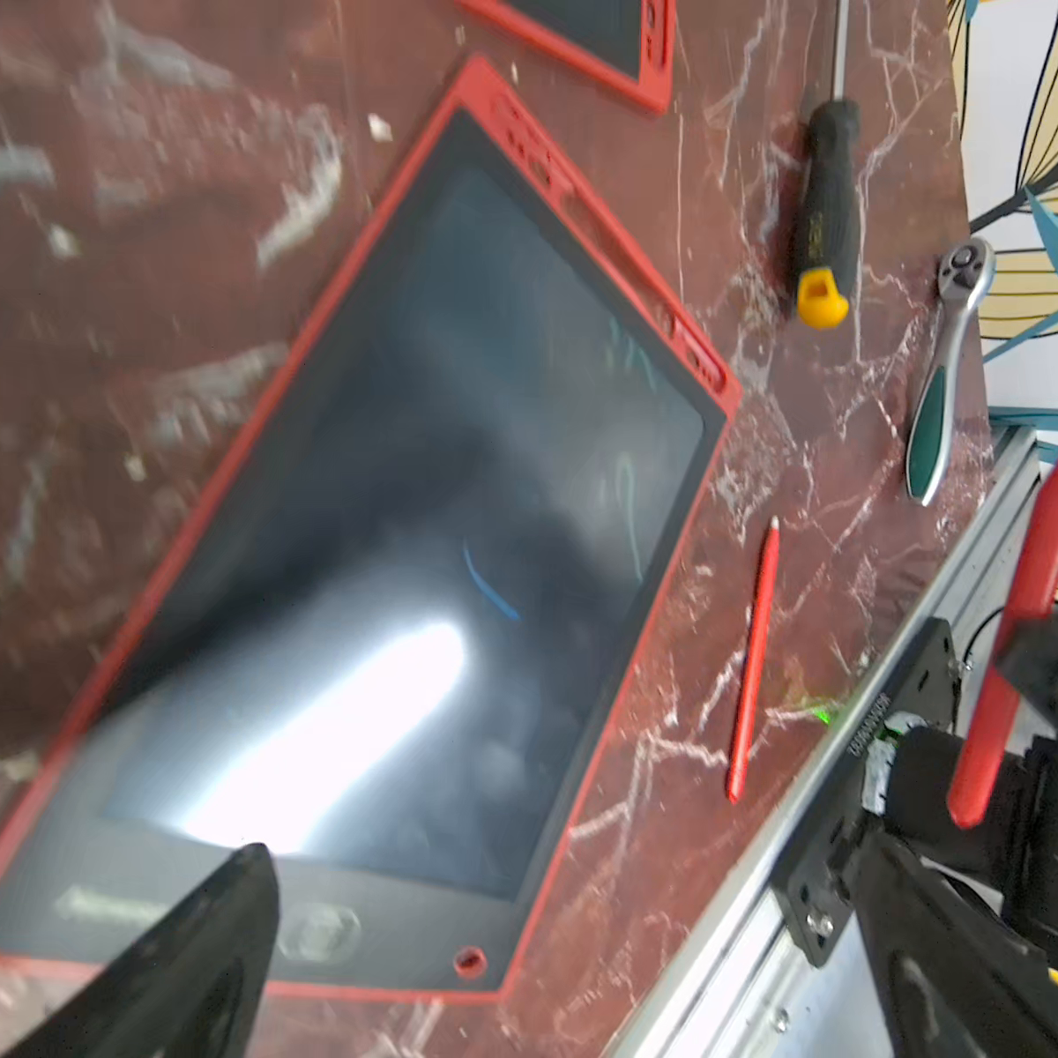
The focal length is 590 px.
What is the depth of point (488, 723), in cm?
18.1
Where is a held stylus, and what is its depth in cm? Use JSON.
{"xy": [1040, 556], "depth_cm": 14.6}
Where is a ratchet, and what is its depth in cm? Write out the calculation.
Location: (949, 366)
Endpoints: (910, 497), (975, 235)
Size in the image = sqrt((975 - 910)^2 + (497 - 235)^2) = 270 px
True size: about 14.7 cm
Depth = focal length * true size / size in the image = 590 * 14.7 / 270 = 32.1 cm
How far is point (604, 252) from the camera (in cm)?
19.6
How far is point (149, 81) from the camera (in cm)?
12.1
